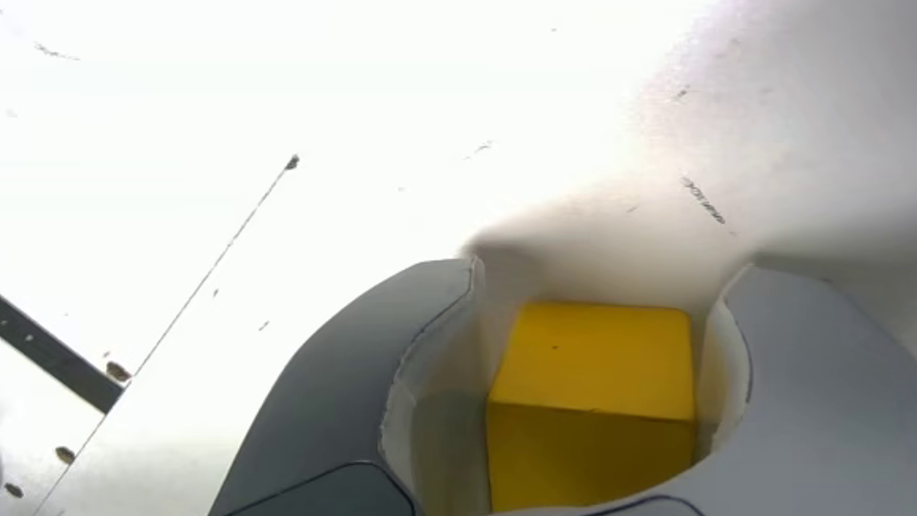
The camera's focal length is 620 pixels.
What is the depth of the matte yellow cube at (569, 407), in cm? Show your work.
Actual size: about 3.8 cm
Endpoints: (487, 407), (694, 407)
Size in pixels = 694 - 487 = 207 px
Depth = focal length * actual size / size in pixels = 620 * 3.8 / 207 = 11.4 cm
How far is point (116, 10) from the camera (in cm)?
14.0
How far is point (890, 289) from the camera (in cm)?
13.0
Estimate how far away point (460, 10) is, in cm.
12.3
